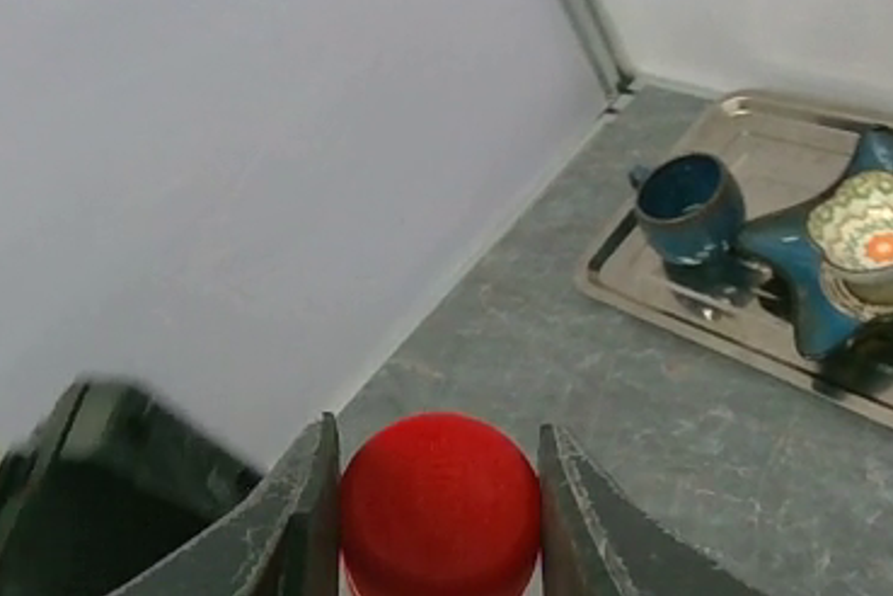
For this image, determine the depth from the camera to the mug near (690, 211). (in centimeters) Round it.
~79 centimeters
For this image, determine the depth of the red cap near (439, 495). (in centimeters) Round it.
~14 centimeters
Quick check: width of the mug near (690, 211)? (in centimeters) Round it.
~8 centimeters
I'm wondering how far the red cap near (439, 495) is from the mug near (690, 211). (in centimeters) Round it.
~69 centimeters
